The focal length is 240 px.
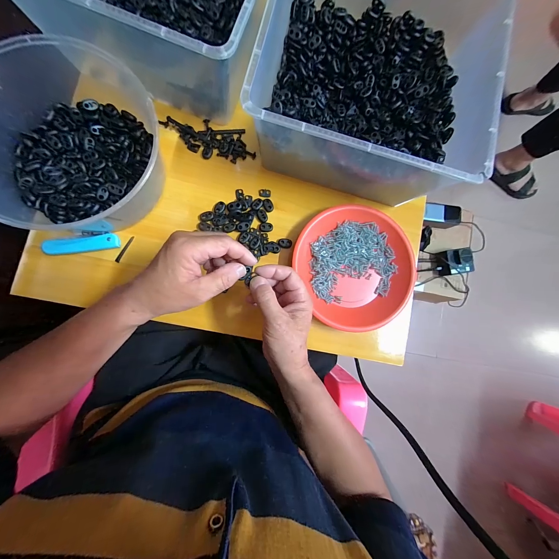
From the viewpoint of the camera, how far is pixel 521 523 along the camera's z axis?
3.129ft

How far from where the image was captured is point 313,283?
385 mm

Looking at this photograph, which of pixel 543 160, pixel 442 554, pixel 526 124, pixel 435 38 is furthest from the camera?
pixel 543 160

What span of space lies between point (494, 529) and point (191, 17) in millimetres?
1946

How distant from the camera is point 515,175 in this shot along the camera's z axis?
99.0 centimetres

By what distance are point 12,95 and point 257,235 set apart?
1.440 feet

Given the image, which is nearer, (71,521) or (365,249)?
(71,521)

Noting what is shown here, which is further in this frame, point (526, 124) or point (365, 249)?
point (526, 124)

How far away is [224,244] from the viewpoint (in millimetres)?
255

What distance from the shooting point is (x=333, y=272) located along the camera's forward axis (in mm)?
390

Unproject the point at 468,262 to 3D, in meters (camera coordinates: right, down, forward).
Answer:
(0.519, -0.047, 0.666)

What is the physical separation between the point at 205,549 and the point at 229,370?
0.850 ft

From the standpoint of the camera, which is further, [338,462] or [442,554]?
[442,554]

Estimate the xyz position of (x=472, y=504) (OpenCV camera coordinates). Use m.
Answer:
(0.855, 0.993, 1.073)

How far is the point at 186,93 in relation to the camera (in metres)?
0.376

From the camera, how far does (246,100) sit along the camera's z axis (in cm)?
25.9

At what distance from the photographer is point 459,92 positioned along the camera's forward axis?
363mm

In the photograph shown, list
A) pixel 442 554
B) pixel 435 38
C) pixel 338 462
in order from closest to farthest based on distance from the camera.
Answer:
1. pixel 338 462
2. pixel 435 38
3. pixel 442 554

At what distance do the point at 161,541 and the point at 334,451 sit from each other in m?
0.209

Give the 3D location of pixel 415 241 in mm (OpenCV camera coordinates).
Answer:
(239, -67, 427)

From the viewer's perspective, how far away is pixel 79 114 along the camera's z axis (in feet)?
1.147

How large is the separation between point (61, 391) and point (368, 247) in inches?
17.15

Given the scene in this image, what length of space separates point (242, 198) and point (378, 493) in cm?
45.1
